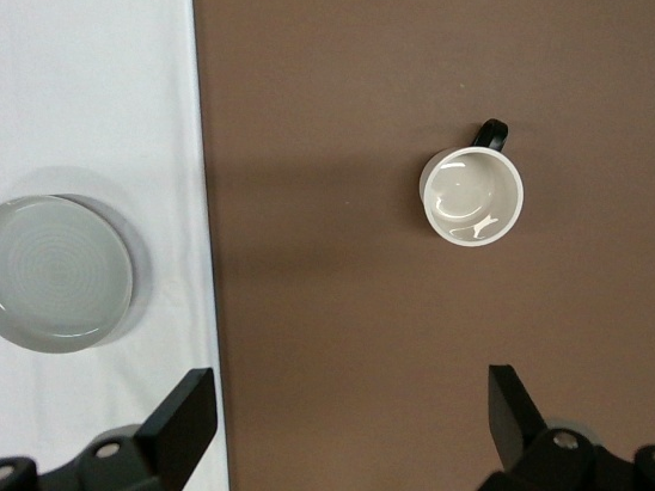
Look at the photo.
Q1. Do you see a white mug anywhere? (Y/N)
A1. Y

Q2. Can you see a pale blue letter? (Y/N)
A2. N

